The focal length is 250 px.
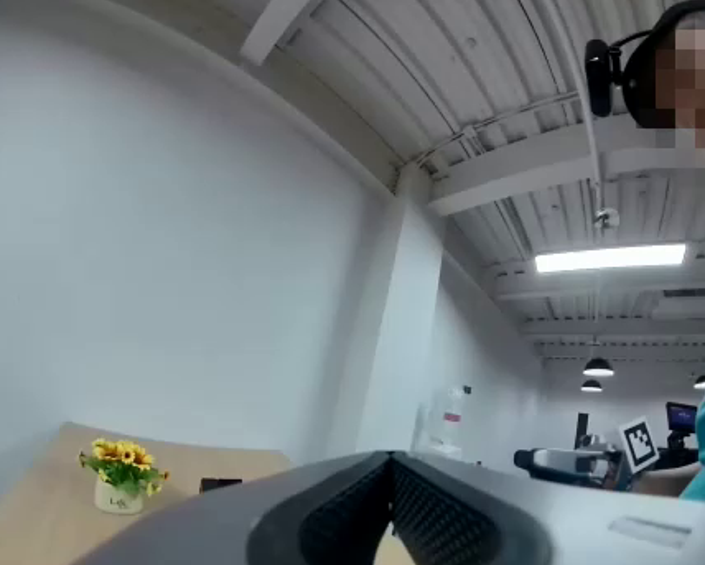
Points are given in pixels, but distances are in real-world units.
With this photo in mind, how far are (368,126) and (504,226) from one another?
152.3 centimetres

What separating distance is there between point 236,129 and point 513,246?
102.01 inches

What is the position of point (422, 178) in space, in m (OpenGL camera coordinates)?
(0.517, 0.809, -1.850)

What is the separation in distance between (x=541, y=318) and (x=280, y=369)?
14.018 feet

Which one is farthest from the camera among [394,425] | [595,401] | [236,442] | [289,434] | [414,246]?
[595,401]

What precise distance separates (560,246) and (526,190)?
1.196m

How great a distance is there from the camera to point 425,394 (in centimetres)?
192.4

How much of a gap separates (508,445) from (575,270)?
2.837 meters

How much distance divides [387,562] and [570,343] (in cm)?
493.3

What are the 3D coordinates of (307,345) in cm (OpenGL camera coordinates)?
(-24.5, -32.7, -128.9)

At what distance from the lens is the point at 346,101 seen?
155.3 cm

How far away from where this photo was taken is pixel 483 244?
2517 mm

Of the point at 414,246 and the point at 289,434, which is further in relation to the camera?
the point at 414,246

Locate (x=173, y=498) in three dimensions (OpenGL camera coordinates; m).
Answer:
(-0.515, -0.553, -0.450)

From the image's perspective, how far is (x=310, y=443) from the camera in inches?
46.01

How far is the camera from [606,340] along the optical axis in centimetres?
272.1

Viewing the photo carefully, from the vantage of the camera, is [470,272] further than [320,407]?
Yes

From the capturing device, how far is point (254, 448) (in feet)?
3.280

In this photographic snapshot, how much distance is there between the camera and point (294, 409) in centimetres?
116.6

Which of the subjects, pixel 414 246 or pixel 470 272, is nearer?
pixel 414 246

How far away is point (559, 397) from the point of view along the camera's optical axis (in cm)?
325.2

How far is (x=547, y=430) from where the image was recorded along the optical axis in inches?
122.68

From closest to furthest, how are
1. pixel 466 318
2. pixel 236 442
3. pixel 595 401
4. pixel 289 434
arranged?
pixel 236 442 < pixel 289 434 < pixel 466 318 < pixel 595 401
